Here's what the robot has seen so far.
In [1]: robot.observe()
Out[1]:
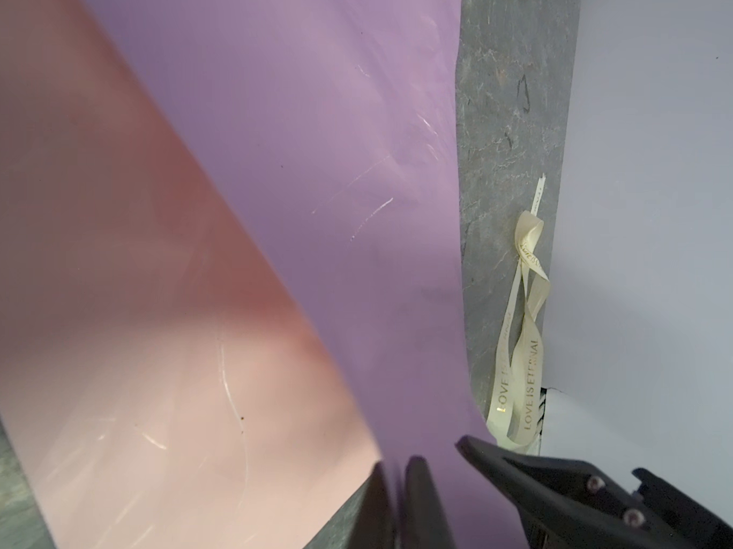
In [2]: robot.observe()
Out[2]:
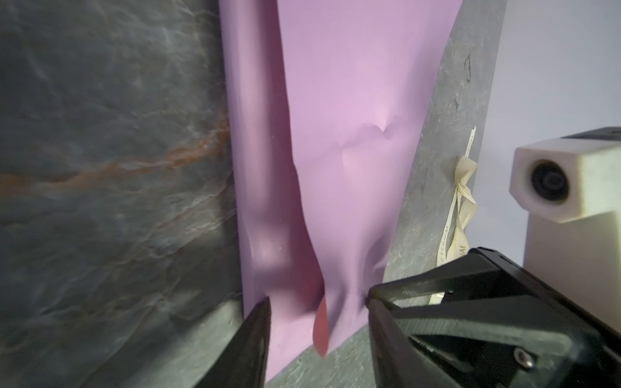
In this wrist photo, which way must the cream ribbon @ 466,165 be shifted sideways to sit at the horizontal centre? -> left
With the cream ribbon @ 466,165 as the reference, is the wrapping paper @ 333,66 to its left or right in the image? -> left
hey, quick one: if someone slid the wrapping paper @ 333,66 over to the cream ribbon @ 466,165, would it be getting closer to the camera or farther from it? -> farther
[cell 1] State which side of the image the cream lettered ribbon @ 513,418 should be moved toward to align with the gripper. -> left
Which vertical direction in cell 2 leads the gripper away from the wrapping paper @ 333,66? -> down
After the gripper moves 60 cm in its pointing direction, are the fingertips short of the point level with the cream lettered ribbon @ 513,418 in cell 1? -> no
